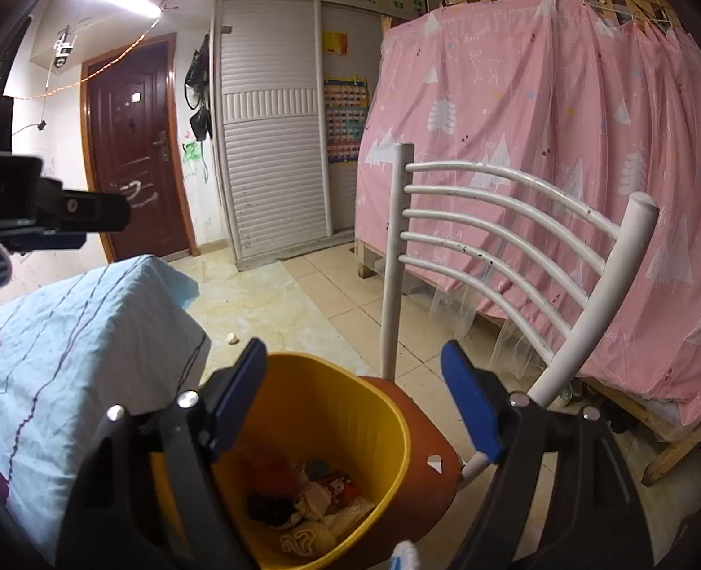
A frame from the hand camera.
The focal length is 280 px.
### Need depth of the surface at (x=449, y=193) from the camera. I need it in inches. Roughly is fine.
13 inches

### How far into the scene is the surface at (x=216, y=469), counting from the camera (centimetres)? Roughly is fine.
26 centimetres

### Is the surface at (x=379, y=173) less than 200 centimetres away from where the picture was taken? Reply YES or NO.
YES

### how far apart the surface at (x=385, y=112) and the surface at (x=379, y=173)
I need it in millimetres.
340 millimetres

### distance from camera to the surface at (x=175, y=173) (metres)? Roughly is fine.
1.81 metres

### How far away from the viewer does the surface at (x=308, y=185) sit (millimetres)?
1883 millimetres

